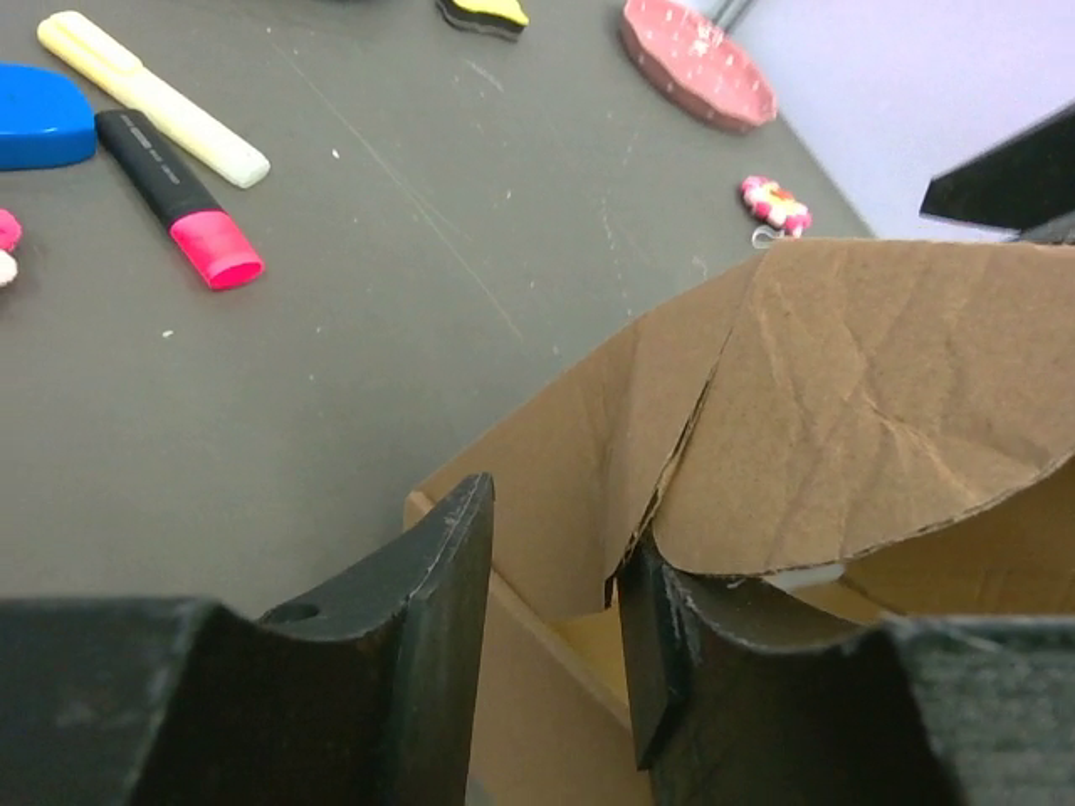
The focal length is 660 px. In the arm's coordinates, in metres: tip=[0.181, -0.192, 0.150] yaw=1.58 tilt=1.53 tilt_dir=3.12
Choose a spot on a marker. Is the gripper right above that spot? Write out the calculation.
Marker: at (204, 230)
Where the gripper would land: (550, 488)
Gap right in the picture ≈ -0.112 m
Gap up in the picture ≈ 0.159 m
Picture right, in the arm's axes = (cos(yaw), sin(yaw)) = (cos(1.58), sin(1.58)) = (-0.009, 1.000)
Picture up, in the arm's axes = (-sin(yaw), cos(yaw)) = (-1.000, -0.009)
Move = gap right × picture right + gap up × picture up = -0.112 × (-0.009, 1.000) + 0.159 × (-1.000, -0.009) = (-0.158, -0.113) m
Goal = tip + move = (0.181, -0.192) + (-0.158, -0.113) = (0.023, -0.305) m
Length of the move = √((-0.158)² + (-0.113)²) = 0.194 m
Lined up (within 0.02 m)? 0.194 ≥ 0.02, so no
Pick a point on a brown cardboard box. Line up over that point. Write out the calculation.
Brown cardboard box: at (852, 403)
Where the gripper would land: (550, 488)
Gap right in the picture ≈ 0.013 m
Gap up in the picture ≈ -0.018 m, ignoring height (the point only appears above the landing spot because of the viewpoint)
Picture right, in the arm's axes = (cos(yaw), sin(yaw)) = (cos(1.58), sin(1.58)) = (-0.009, 1.000)
Picture up, in the arm's axes = (-sin(yaw), cos(yaw)) = (-1.000, -0.009)
Move = gap right × picture right + gap up × picture up = 0.013 × (-0.009, 1.000) + (-0.018) × (-1.000, -0.009) = (0.018, 0.013) m
Goal = tip + move = (0.181, -0.192) + (0.018, 0.013) = (0.199, -0.179) m
Length of the move = √(0.018² + 0.013²) = 0.022 m
Lined up already (within 0.02 m)? 0.022 ≥ 0.02, so no
